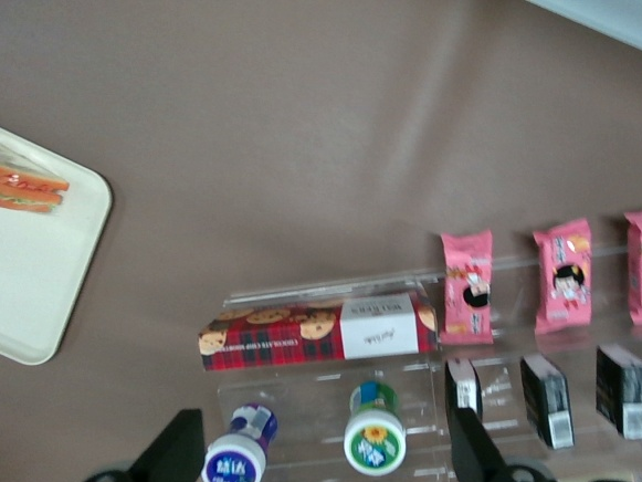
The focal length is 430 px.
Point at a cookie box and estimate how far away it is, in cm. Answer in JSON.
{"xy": [381, 325], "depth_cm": 41.8}
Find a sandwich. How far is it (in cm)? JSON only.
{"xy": [30, 188], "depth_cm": 48.5}
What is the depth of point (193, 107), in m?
0.505
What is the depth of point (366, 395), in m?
0.426
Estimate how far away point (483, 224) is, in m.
0.515
